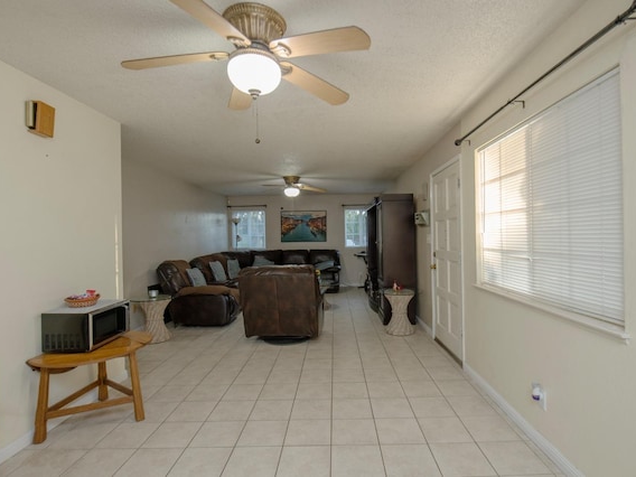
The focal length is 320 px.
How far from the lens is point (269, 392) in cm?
275

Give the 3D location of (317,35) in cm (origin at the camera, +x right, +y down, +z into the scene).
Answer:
(0, -86, 138)

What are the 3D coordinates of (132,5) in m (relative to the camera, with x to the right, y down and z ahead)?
(-0.87, -1.09, 1.50)

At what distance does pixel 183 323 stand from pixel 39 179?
3.13m

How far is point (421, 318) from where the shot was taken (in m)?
4.75

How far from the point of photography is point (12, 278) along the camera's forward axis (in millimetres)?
1964

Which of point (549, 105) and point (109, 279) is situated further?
point (109, 279)

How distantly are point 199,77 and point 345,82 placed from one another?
1.01m

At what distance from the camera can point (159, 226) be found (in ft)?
16.8

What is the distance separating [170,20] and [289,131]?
1.82m

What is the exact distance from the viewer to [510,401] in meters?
2.31

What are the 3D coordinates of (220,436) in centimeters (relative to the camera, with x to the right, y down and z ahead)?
(-65, 131, 214)

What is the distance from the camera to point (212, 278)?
19.1ft

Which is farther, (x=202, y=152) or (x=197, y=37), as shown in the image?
(x=202, y=152)

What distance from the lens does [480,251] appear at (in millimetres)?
2790

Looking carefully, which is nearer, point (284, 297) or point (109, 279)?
point (109, 279)

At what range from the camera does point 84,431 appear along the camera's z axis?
86.5 inches

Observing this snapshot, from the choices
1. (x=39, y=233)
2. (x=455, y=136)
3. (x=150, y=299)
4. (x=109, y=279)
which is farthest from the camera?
(x=150, y=299)

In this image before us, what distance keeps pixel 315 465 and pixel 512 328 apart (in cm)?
157

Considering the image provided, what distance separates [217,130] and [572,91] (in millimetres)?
2831

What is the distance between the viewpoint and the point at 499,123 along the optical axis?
242cm

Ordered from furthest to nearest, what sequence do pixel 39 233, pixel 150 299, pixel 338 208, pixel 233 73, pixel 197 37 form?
1. pixel 338 208
2. pixel 150 299
3. pixel 39 233
4. pixel 197 37
5. pixel 233 73

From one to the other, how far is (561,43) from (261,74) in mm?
1603
